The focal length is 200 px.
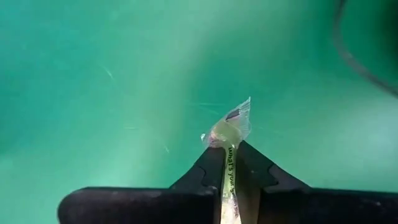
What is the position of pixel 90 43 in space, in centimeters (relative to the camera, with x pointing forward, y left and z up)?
(15.7, 8.6, 5.5)

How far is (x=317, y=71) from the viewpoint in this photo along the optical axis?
159 millimetres

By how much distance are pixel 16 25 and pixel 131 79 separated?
0.312ft

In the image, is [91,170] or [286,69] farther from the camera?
[91,170]

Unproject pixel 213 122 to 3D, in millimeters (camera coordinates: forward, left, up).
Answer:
(172, -11, -7)

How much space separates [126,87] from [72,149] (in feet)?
0.257

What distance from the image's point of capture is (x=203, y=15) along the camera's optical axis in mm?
150

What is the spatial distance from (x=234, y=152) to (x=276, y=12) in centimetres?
11.8

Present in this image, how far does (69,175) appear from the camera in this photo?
0.187 m

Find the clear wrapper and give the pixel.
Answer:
[226, 163]

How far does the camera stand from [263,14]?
149 millimetres

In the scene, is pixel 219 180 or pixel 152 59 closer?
pixel 219 180

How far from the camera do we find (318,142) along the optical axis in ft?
0.574

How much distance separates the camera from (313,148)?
0.579 ft

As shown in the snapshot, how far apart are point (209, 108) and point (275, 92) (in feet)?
0.182

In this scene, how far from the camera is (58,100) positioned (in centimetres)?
16.9

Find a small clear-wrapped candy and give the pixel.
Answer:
(227, 129)

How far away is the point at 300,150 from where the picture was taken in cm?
17.7

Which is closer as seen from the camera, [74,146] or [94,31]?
[94,31]
